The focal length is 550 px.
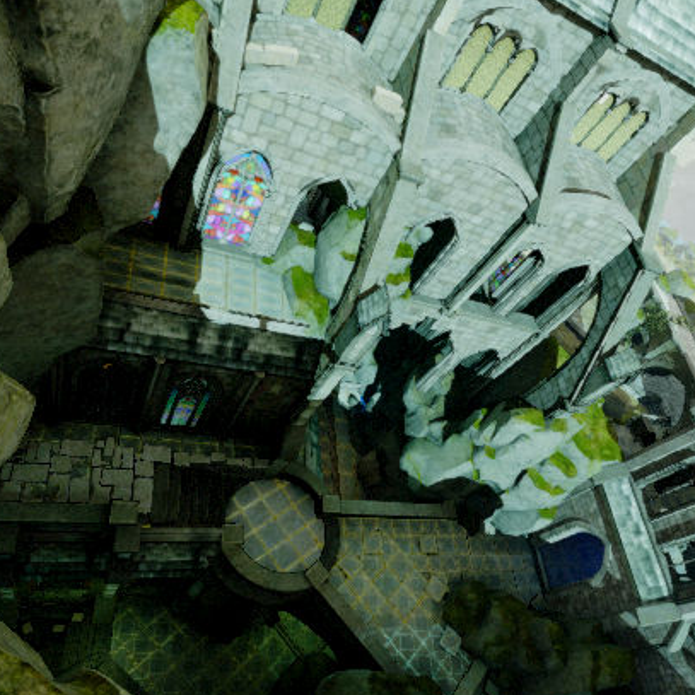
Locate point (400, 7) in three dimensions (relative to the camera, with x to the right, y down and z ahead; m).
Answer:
(1.76, -10.70, 17.85)

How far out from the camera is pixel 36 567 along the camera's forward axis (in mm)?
21293

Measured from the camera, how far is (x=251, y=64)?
16.6 metres

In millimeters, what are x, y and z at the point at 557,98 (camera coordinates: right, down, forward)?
(7878, -9215, 20326)

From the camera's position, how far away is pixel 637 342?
57.2m

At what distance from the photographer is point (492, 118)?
20682mm

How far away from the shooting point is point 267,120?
17.0m

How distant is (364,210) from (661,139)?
13.4 m

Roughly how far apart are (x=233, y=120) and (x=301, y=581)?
60.5 feet

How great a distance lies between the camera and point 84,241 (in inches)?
484

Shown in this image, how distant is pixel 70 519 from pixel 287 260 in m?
12.4

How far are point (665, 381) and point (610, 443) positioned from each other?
3514 cm

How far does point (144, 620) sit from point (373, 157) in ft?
82.6

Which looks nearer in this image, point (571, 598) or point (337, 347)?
point (337, 347)

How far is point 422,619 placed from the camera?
2586 centimetres

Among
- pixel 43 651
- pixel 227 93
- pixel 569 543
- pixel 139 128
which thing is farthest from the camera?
pixel 569 543

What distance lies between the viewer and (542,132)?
20.8 metres

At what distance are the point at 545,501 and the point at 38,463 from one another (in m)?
22.6

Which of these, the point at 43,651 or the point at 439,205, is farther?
the point at 43,651

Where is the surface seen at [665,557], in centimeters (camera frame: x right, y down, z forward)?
(1516, 1001, 2443)

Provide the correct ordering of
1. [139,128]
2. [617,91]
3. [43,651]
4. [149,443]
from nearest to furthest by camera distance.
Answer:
1. [139,128]
2. [617,91]
3. [149,443]
4. [43,651]

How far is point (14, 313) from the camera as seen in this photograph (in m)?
12.3

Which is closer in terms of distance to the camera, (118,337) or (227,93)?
(227,93)
